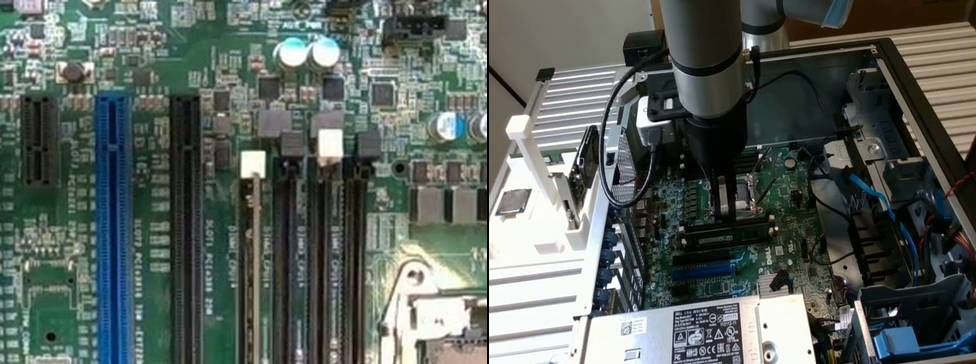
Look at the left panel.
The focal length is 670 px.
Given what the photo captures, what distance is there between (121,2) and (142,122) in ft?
0.114

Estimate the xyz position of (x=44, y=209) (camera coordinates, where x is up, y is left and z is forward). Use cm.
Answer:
(-0.8, 5.8, 19.3)

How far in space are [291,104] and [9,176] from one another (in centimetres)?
8.5

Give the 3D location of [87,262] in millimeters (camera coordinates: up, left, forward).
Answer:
(-24, 46, 195)

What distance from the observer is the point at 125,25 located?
19.4 centimetres

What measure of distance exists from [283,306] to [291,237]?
21 mm

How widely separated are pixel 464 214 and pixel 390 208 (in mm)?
21

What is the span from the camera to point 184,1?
195 millimetres

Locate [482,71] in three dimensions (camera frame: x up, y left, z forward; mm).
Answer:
(33, -71, 202)

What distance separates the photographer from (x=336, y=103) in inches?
7.85

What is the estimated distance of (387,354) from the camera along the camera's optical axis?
20.0 centimetres

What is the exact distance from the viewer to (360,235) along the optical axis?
196mm

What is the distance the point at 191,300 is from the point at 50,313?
42 mm

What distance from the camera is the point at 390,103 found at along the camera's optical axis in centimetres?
20.0

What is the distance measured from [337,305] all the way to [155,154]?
0.228 ft

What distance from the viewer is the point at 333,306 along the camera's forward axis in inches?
7.78

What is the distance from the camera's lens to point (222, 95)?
0.196 meters

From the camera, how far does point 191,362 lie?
189 mm
